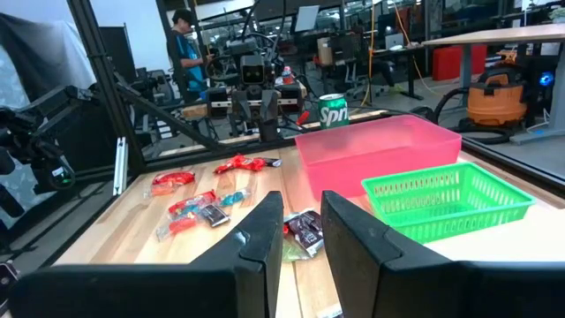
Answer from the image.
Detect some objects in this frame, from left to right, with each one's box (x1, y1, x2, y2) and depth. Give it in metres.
red snack packet: [169, 190, 216, 214], 0.536 m
red snack packet: [169, 217, 197, 235], 0.464 m
dark snack packet: [200, 205, 230, 227], 0.471 m
red snack packet: [215, 155, 266, 174], 0.689 m
dark snack packet: [261, 158, 282, 167], 0.663 m
dark snack packet: [285, 210, 323, 257], 0.393 m
pink plastic bin: [296, 115, 462, 201], 0.438 m
green soda can: [318, 94, 349, 129], 0.629 m
office chair: [344, 61, 368, 99], 3.857 m
green basket: [362, 163, 535, 243], 0.393 m
laptop: [385, 34, 404, 49], 3.745 m
orange vacuum cleaner: [431, 65, 527, 144], 2.592 m
red box: [433, 45, 486, 80], 4.440 m

